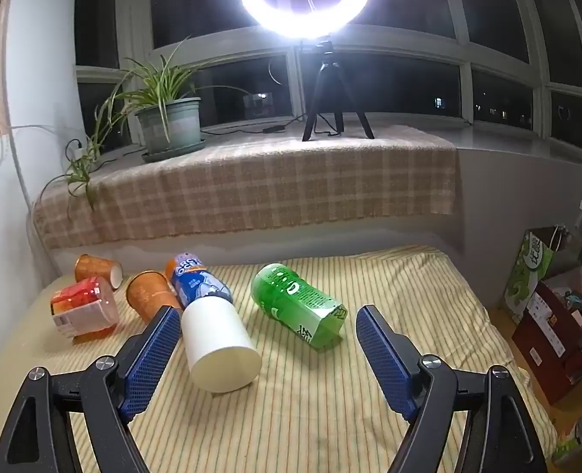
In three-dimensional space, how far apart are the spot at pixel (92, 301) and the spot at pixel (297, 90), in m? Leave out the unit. 1.045
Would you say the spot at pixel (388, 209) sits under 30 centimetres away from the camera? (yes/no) No.
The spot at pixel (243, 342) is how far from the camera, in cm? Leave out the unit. 23.2
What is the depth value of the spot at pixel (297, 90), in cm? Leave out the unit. 99.1
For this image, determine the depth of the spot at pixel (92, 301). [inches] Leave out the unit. 11.2
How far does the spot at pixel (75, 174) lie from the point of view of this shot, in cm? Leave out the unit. 35.8
